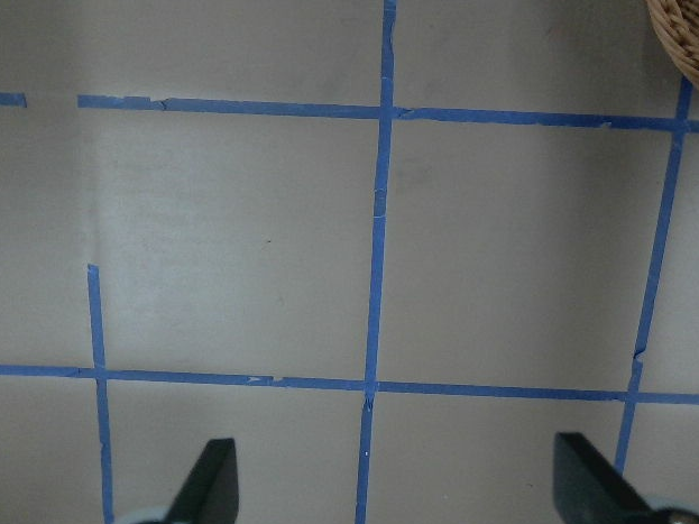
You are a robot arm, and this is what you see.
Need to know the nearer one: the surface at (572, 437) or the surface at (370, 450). the surface at (572, 437)
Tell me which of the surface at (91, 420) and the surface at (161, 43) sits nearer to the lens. The surface at (161, 43) is nearer the lens.
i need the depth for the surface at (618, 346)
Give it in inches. The surface at (618, 346) sits about 18.1 inches away.
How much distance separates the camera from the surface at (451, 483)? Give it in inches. Depth: 19.5 inches.
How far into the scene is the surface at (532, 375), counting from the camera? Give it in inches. Around 18.4 inches.
